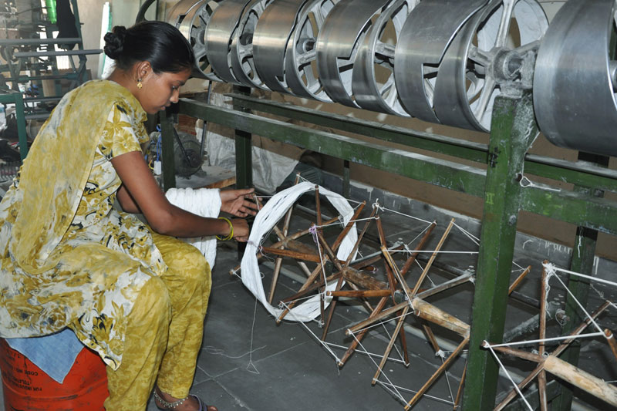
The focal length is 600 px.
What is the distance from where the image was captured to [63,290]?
1600mm

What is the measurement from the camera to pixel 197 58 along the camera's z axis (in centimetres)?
272

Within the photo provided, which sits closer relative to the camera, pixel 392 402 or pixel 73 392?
pixel 73 392

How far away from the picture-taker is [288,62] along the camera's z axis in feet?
6.97

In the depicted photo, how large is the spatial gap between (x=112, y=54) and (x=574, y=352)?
1737mm

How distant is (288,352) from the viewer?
2.49m

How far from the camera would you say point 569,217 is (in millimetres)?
1323

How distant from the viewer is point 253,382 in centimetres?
227

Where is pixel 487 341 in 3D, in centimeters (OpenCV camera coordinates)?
(45, 34, 150)

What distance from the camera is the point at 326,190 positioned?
8.07ft

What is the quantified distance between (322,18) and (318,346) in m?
1.33

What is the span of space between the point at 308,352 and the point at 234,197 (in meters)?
0.76

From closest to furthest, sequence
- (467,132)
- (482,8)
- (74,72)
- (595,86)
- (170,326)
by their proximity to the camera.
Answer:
1. (595,86)
2. (482,8)
3. (170,326)
4. (467,132)
5. (74,72)

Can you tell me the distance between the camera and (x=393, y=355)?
2477 millimetres

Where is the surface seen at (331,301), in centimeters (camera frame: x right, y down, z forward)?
(10, 41, 257)

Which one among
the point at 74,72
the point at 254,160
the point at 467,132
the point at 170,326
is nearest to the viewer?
the point at 170,326

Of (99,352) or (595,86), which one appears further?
(99,352)

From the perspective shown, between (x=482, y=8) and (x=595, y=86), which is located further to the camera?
(x=482, y=8)

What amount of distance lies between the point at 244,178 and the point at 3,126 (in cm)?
492

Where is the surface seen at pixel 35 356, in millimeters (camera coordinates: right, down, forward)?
(-757, 420, 1666)

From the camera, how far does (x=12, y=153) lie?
17.5ft

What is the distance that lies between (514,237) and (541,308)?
0.25 m

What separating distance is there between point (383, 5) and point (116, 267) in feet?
3.59
